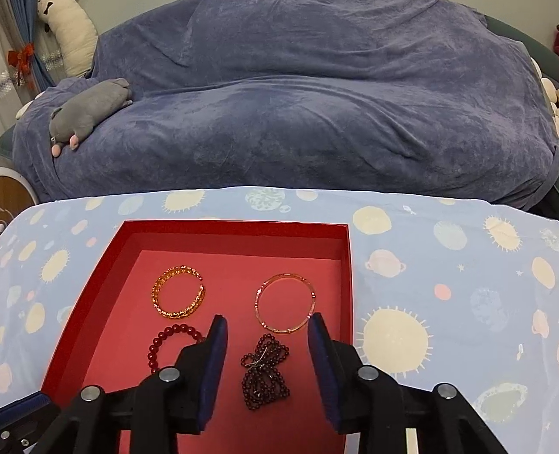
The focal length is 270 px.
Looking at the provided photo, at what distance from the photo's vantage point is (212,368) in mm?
80

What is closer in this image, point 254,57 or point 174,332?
point 174,332

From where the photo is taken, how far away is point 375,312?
0.22 m

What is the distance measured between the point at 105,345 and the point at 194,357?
0.20m

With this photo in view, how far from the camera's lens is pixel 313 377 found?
0.18 m

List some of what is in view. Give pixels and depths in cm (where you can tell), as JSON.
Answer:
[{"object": "thin rose-gold bangle", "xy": [285, 304]}, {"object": "grey plush toy", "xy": [91, 112], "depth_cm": 83.6}, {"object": "dark beaded strand", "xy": [266, 371]}, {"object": "shallow red box", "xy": [126, 243], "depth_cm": 27.2}, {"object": "blue throw", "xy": [309, 95], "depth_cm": 75.7}, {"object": "gold chain cuff", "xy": [179, 292]}]

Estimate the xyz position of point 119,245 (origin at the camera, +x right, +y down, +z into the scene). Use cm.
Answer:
(-17.6, 1.7, 25.9)

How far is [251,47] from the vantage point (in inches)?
36.43

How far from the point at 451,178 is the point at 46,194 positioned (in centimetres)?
156.9

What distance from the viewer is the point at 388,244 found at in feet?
0.91

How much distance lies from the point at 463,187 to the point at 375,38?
26.26 inches

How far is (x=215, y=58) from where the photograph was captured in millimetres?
970

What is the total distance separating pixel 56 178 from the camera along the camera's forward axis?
83.1 centimetres

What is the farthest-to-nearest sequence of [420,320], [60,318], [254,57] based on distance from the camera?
[254,57] > [60,318] > [420,320]

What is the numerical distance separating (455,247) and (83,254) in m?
0.48

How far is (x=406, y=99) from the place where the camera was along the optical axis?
29.12 inches

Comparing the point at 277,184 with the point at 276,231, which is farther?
the point at 277,184

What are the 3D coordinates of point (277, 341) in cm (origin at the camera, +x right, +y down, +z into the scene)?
(-0.1, 9.2, 20.3)
